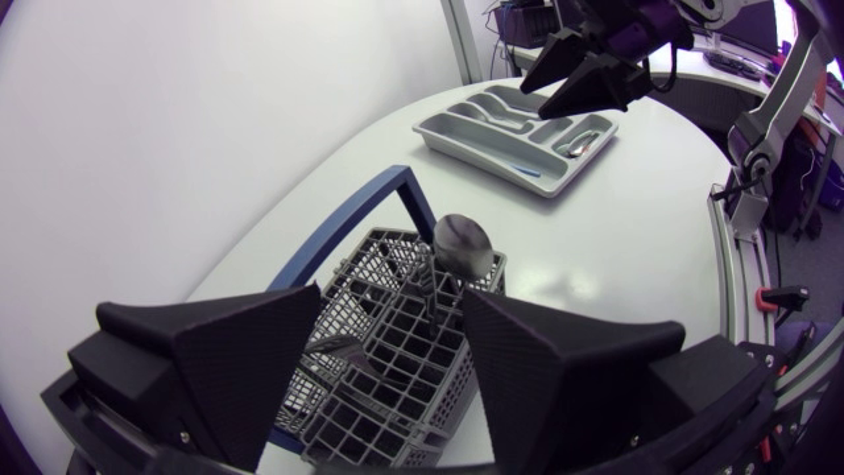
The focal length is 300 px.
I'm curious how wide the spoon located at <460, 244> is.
About 41 millimetres, judging by the image.

